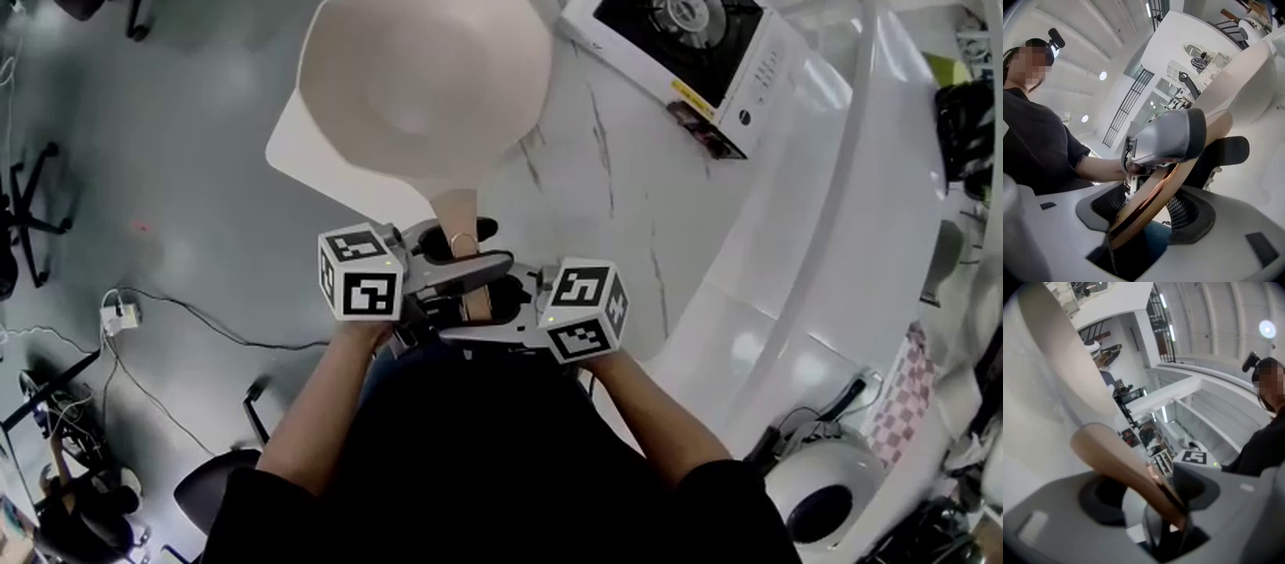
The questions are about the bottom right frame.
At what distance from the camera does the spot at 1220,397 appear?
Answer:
1.11m
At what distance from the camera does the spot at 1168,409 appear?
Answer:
3.65m
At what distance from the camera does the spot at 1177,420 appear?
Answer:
1.62m
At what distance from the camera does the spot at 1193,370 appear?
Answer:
1.67m
